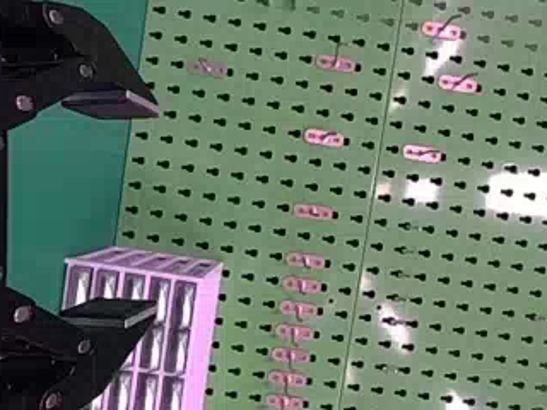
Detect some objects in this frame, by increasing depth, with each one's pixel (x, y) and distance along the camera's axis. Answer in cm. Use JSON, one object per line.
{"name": "pink pegboard hook", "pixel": [202, 65], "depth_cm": 72.7}
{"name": "pink pegboard hook", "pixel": [330, 62], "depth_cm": 73.2}
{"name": "pink pegboard hook", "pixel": [447, 31], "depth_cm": 73.6}
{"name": "pink pegboard hook", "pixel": [313, 135], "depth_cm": 74.0}
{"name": "pink pegboard hook", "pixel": [465, 84], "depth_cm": 74.0}
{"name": "pink pegboard hook", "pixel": [428, 154], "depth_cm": 74.4}
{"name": "pink pegboard hook", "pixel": [317, 212], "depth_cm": 74.7}
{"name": "pink pegboard hook", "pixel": [311, 262], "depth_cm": 74.9}
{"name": "pink pegboard hook", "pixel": [305, 286], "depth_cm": 75.0}
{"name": "pink pegboard hook", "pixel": [301, 311], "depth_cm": 75.2}
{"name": "pink pegboard hook", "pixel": [294, 333], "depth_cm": 75.5}
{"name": "pink pegboard hook", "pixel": [279, 378], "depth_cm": 75.7}
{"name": "pink pegboard hook", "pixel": [289, 356], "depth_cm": 75.8}

